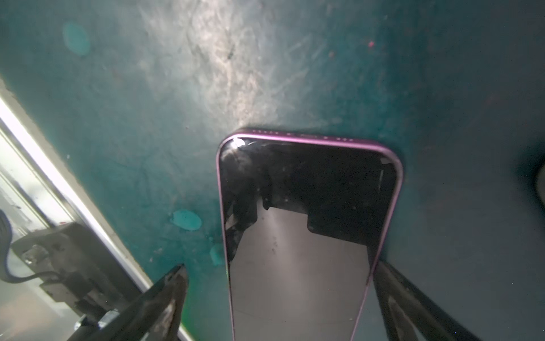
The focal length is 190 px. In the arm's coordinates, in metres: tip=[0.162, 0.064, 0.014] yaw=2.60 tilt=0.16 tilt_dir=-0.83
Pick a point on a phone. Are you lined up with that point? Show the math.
Phone: at (309, 191)
Going straight down, the gripper lands at: (280, 261)
Error right in the image: about 0.013 m
Error up in the image: about 0.043 m
Image right, in the arm's axes = (cos(yaw), sin(yaw)) = (cos(2.60), sin(2.60)) = (-0.857, 0.516)
Image up, in the arm's axes = (-sin(yaw), cos(yaw)) = (-0.516, -0.857)
Move = error right * image right + error up * image up = 0.013 * (-0.857, 0.516) + 0.043 * (-0.516, -0.857) = (-0.033, -0.030) m
Target = tip + move = (0.162, 0.064) + (-0.033, -0.030) = (0.129, 0.034) m
Distance to move = sqrt((-0.033)^2 + (-0.030)^2) = 0.045 m
Lined up (within 0.02 m)? 0.045 >= 0.02, so no
